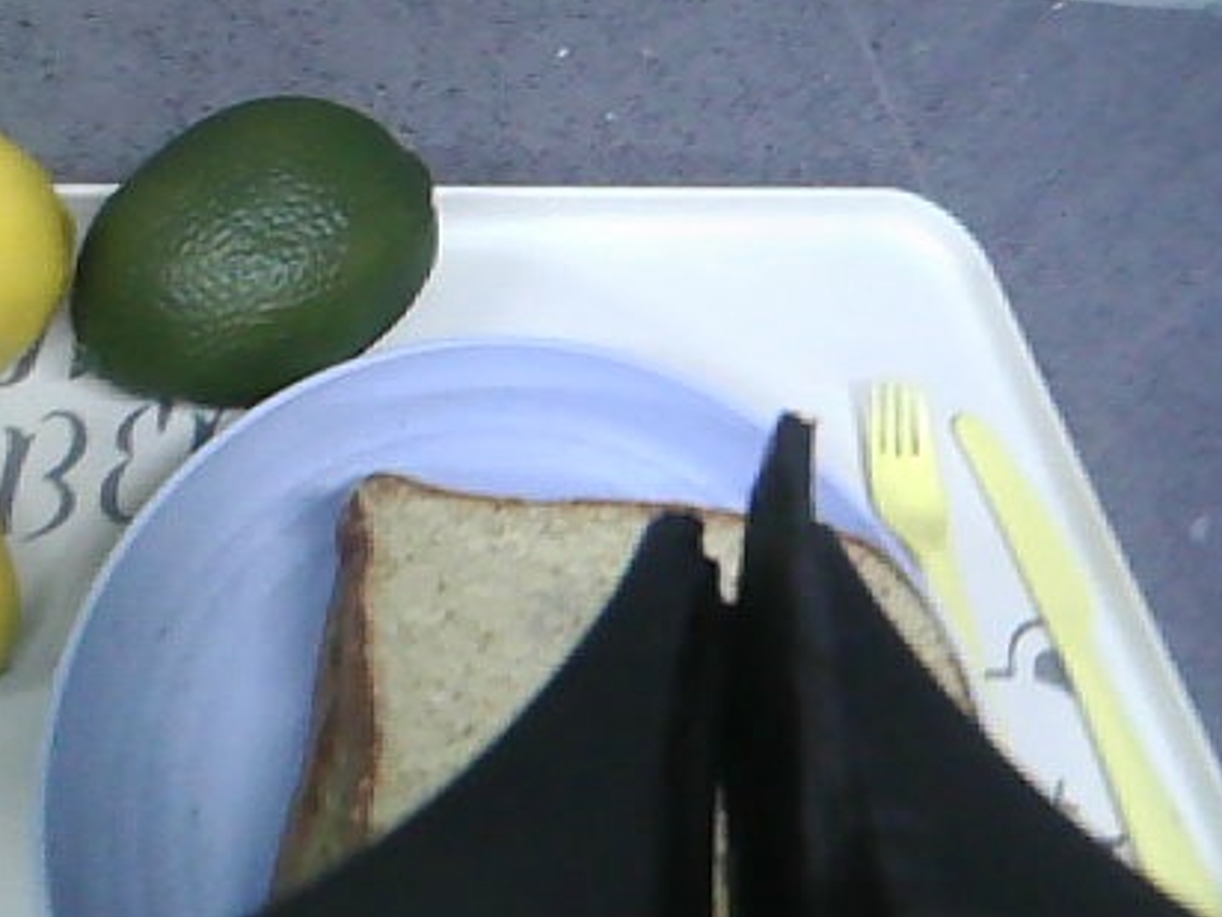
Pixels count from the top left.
The horizontal direction the bread at 467,595 must move in the image to reach the tray at 775,298 is right.
the depth move for the tray at 775,298 to reach the bread at 467,595, relative to the camera, is closer
the on-screen vertical direction for getting the tray at 775,298 to the bread at 467,595 is down
The horizontal direction the bread at 467,595 must move in the image to reach the plate at 182,687 is left.
the plate at 182,687 is the destination; in depth from the camera, the tray at 775,298 goes closer
